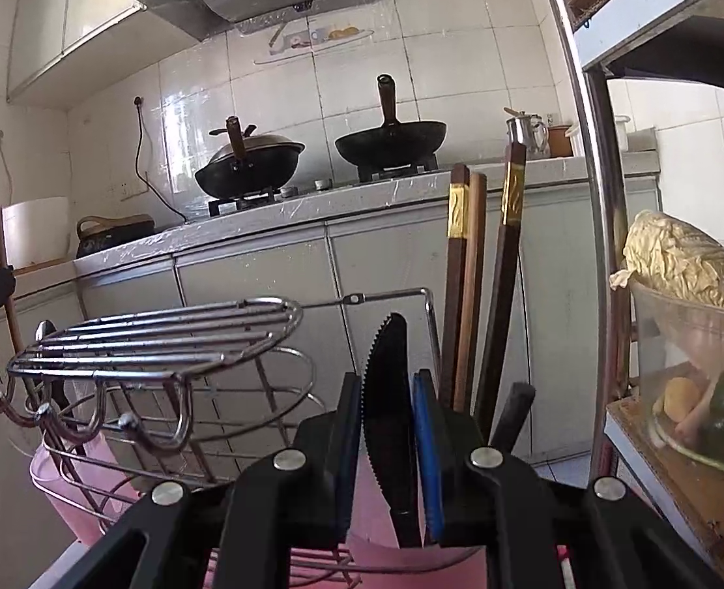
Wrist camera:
Depth to the surface at (463, 351), please.
[A] 24 centimetres [B] 60 centimetres [C] 38 centimetres [D] 15 centimetres
Answer: [D] 15 centimetres
In this picture, how far from the camera is the surface at (592, 417)?
[A] 46 centimetres [B] 87 centimetres
Answer: [B] 87 centimetres
What depth does the camera see the surface at (535, 34) at?
[A] 17 centimetres [B] 60 centimetres [C] 114 centimetres [D] 32 centimetres
Answer: [C] 114 centimetres
distance from camera to the surface at (404, 169)?
[A] 105 centimetres [B] 149 centimetres
Answer: [A] 105 centimetres
Estimate how far from the lens the surface at (214, 412) is.
[A] 98 centimetres [B] 51 centimetres
Answer: [A] 98 centimetres
Give the depth of the surface at (328, 126) relative to the camera.
[A] 209 centimetres [B] 132 centimetres [C] 329 centimetres
Answer: [B] 132 centimetres
